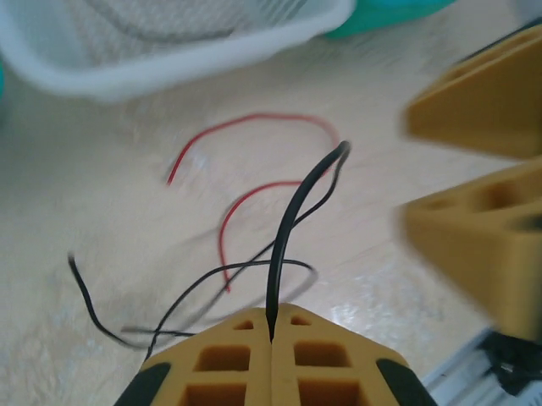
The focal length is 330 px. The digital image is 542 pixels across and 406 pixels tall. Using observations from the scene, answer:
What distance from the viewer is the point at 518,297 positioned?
7.3 centimetres

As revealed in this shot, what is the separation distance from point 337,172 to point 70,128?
0.871 feet

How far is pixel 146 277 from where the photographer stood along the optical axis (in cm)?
28.7

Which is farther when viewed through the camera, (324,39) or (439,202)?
(324,39)

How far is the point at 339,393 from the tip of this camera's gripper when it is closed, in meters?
0.037

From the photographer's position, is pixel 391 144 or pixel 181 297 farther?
pixel 391 144

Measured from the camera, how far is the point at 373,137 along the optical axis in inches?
15.42

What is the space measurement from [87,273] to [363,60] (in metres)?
0.383

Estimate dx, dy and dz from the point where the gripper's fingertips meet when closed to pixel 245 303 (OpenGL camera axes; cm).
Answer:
(-2.2, -6.2, -21.6)

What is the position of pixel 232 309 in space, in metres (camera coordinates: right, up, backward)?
(-0.033, -0.101, -0.305)

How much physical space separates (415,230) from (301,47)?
0.342 m

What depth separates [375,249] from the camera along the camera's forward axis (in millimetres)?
366

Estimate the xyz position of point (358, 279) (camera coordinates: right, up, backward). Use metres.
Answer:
(0.097, -0.084, -0.352)

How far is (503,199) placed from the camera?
83mm

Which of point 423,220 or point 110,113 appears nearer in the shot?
point 423,220

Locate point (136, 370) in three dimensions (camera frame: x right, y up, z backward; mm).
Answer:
(-109, -141, -272)

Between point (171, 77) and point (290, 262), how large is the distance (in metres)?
0.202

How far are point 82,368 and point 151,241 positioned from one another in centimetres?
11.2

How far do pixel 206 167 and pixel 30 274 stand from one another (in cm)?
17.0

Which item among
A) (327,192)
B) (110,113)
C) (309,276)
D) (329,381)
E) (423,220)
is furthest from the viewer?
(327,192)

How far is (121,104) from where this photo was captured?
0.306 metres

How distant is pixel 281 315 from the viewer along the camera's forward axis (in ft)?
0.275

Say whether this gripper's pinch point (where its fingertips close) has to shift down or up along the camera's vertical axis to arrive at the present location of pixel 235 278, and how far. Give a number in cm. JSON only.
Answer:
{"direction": "down", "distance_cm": 3.9}

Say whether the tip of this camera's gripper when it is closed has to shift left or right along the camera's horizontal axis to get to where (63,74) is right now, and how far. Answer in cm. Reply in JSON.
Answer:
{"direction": "left", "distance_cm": 12.3}

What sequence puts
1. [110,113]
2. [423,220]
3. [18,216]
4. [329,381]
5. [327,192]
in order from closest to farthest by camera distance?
[329,381] < [423,220] < [18,216] < [110,113] < [327,192]

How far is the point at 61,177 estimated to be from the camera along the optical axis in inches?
11.01

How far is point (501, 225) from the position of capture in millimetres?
72
